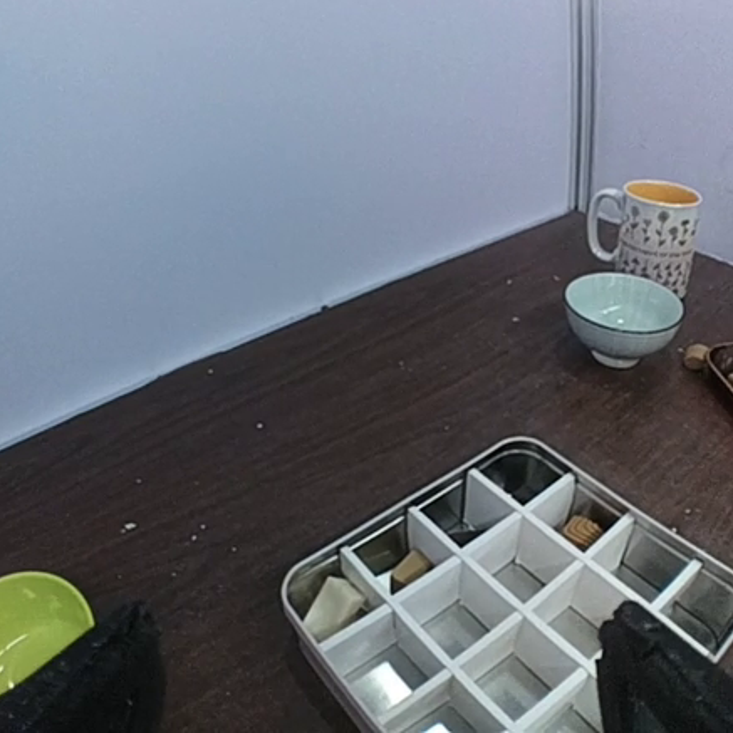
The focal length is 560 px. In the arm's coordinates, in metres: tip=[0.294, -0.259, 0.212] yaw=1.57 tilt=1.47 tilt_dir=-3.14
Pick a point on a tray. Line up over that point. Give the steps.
Tray: pixel (482, 648)
Where the gripper would land: below the picture
Offset right in the picture ≈ 0.033 m
Offset up in the picture ≈ 0.076 m
Picture right, in the arm's axes = (cos(yaw), sin(yaw)) = (cos(1.57), sin(1.57)) = (0.001, 1.000)
Picture up, in the arm's axes = (-sin(yaw), cos(yaw)) = (-1.000, 0.001)
Move = offset right × picture right + offset up × picture up = 0.033 × (0.001, 1.000) + 0.076 × (-1.000, 0.001) = (-0.076, 0.033) m
Target = tip + move = (0.294, -0.259) + (-0.076, 0.033) = (0.218, -0.226) m
Distance to move = √((-0.076)² + 0.033²) = 0.083 m
Lined up before the move (within 0.02 m)? 0.083 ≥ 0.02, so no
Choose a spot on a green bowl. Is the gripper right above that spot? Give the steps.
Green bowl: pixel (15, 623)
Where the gripper would land: below the picture
Offset right in the picture ≈ -0.242 m
Offset up in the picture ≈ 0.094 m
Picture right, in the arm's axes = (cos(yaw), sin(yaw)) = (cos(1.57), sin(1.57)) = (0.001, 1.000)
Picture up, in the arm's axes = (-sin(yaw), cos(yaw)) = (-1.000, 0.001)
Move = offset right × picture right + offset up × picture up = -0.242 × (0.001, 1.000) + 0.094 × (-1.000, 0.001) = (-0.094, -0.242) m
Target = tip + move = (0.294, -0.259) + (-0.094, -0.242) = (0.200, -0.501) m
Distance to move = √((-0.094)² + (-0.242)²) = 0.260 m
Lined up (within 0.02 m)? 0.260 ≥ 0.02, so no
